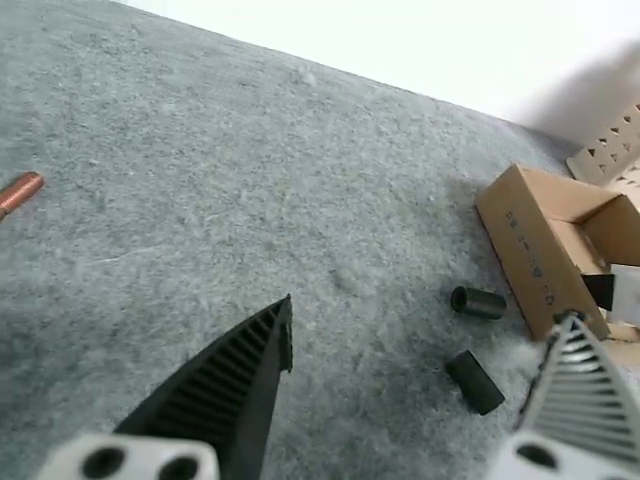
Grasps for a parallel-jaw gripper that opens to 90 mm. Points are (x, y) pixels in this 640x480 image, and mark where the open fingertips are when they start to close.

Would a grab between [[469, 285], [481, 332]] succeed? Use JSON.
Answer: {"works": true}

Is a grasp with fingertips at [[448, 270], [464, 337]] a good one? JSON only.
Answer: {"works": true}

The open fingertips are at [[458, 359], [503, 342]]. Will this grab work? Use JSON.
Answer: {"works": false, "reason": "finger_hits_object"}

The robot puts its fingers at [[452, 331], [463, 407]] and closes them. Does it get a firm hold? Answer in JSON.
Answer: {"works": false, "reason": "slips"}

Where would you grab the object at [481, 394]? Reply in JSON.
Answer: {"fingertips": [[453, 412], [481, 357]]}

